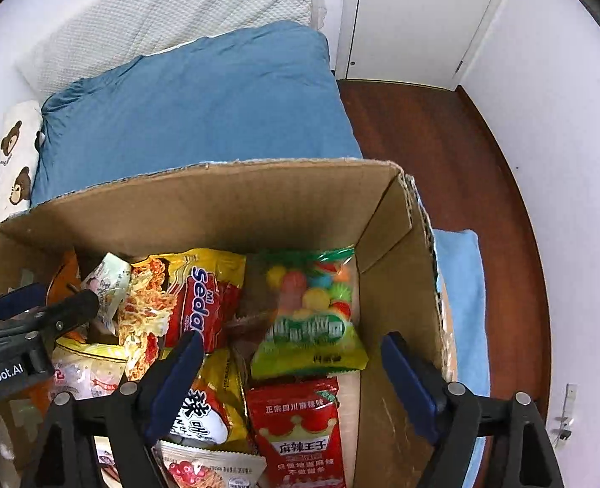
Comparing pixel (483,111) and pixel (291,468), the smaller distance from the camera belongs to pixel (291,468).
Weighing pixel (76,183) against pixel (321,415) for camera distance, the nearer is pixel (321,415).
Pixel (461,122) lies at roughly 137.5 cm from the camera.
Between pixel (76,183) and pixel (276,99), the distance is 72.2 cm.
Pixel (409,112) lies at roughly 135.7 cm from the camera.
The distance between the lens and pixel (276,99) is 71.1 cm.
